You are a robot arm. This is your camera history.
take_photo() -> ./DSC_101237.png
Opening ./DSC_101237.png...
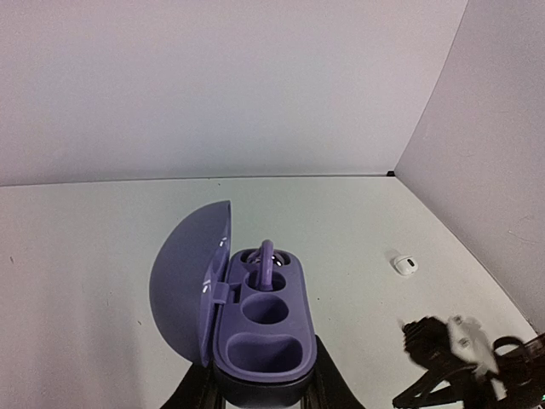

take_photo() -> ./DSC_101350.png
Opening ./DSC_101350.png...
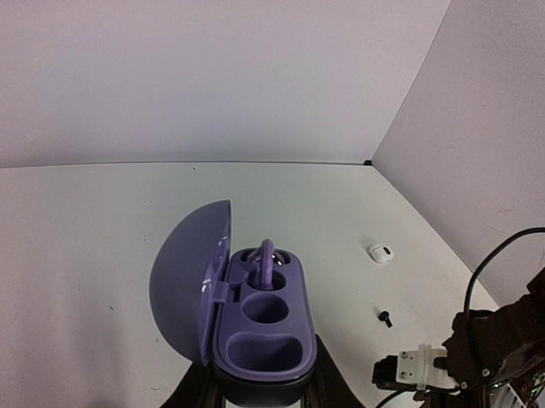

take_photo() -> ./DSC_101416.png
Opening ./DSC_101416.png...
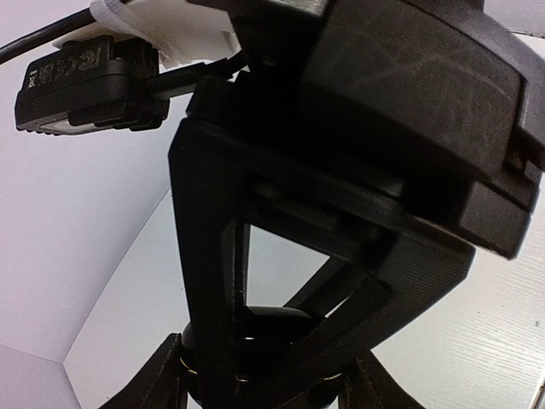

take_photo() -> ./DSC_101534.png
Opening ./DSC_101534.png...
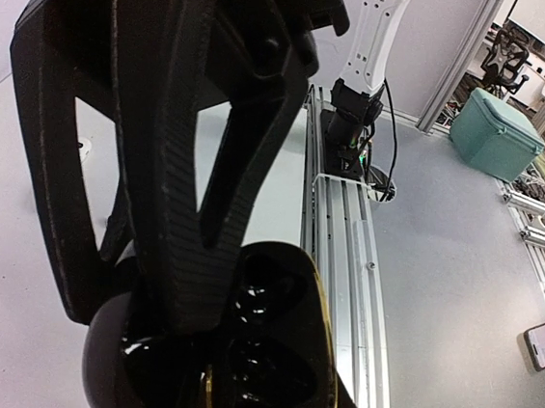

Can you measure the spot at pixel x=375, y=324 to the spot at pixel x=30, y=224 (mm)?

482

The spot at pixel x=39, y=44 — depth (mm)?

56

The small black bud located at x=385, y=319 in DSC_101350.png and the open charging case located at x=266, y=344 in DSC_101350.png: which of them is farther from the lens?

small black bud

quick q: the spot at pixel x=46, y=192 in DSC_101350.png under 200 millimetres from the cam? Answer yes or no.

no

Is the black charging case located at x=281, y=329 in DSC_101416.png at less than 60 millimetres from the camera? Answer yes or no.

no

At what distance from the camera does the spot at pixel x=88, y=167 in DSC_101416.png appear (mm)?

494

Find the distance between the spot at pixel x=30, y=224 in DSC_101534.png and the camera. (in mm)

364

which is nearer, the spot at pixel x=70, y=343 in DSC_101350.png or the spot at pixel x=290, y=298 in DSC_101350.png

spot at pixel x=290, y=298 in DSC_101350.png

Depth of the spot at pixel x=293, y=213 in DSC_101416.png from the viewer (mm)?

54

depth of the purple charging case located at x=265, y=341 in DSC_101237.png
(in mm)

69

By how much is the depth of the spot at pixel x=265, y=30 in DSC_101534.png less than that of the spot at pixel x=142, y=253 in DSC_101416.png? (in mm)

469

